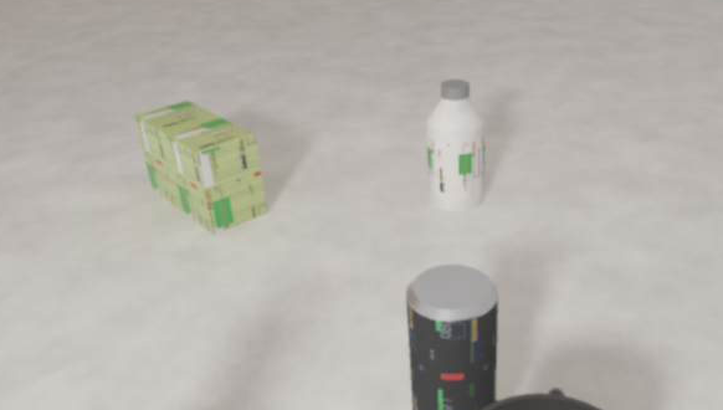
> distance camera the spot at (252,152)
Give it in inches. Number only.
28.7
> What is the true 3D distance from the box at (203,164) to the can at (450,357) (inches)? Number only.
15.9
> I want to know how far the spot at (252,152) is from the spot at (231,188). Give it in inches. Number only.
1.7
> Say how far the spot at (8,242) is from the spot at (179,201). Give it in inches. Number only.
7.0
> Would you say the can at (450,357) is behind the box at (203,164), depth-wise, from the camera's view?
Nope.
> Give an estimate of the distance between the spot at (160,18) and the spot at (454,305). Give it in inches. Number only.
61.4
> Checking: how far is the spot at (160,18) from my camera right now (inches)? Number only.
68.1
> What's the camera depth reading for the spot at (676,174) (inches)? Number only.
30.4
